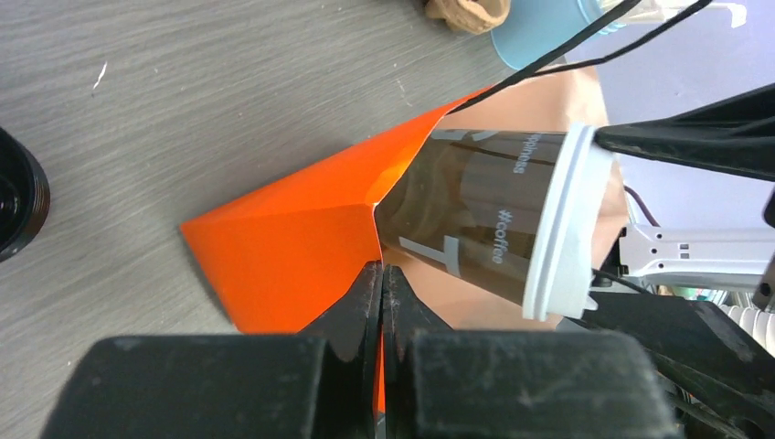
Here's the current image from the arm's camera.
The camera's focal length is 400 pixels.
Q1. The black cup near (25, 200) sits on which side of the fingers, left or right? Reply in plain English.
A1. Confirmed: left.

